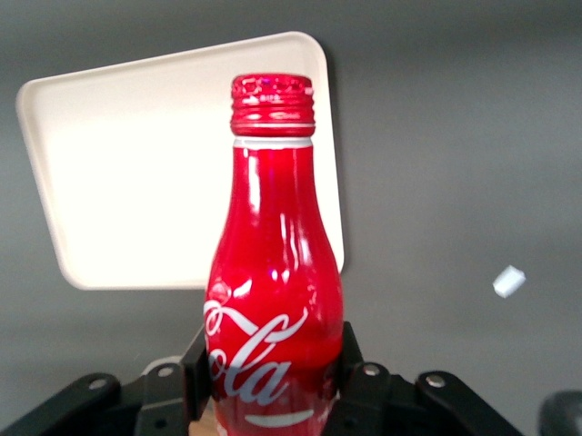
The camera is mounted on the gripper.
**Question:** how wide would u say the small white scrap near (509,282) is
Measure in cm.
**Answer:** 2.4 centimetres

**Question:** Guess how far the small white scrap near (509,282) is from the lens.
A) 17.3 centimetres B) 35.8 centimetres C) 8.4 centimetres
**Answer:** B

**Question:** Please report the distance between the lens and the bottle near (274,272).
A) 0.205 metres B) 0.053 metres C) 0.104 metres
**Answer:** C

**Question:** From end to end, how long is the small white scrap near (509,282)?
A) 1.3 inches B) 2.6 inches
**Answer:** A

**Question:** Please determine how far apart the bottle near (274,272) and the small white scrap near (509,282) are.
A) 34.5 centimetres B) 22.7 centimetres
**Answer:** A

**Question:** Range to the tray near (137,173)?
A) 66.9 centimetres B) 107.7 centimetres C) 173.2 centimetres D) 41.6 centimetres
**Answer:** D

